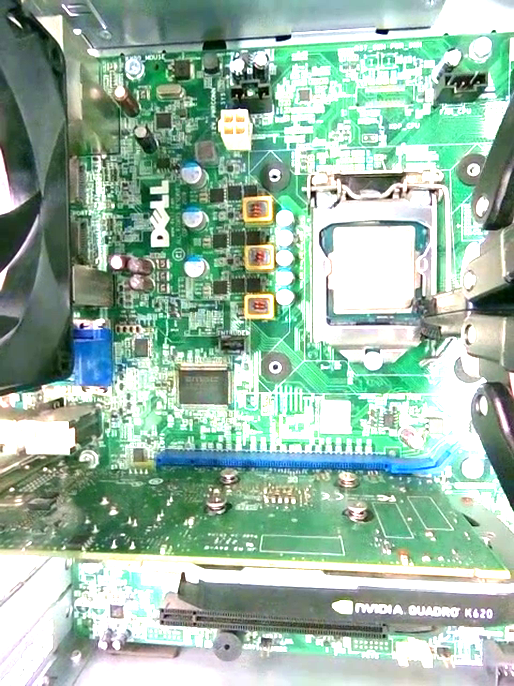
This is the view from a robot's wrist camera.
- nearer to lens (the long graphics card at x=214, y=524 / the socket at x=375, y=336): long graphics card
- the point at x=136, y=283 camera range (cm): 16
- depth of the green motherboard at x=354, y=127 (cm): 16
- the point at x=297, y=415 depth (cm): 17
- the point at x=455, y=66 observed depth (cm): 15
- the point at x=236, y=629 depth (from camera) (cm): 17
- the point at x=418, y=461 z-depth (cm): 16
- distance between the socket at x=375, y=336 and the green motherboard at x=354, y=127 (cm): 8
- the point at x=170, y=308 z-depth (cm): 17
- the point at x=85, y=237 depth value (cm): 17
